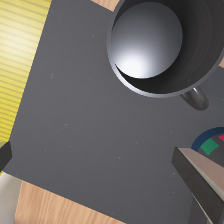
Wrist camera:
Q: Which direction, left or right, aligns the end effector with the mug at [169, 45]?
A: Pretty sure it's right.
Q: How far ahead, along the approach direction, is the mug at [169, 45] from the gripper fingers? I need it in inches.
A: The mug at [169, 45] is 4.7 inches ahead.
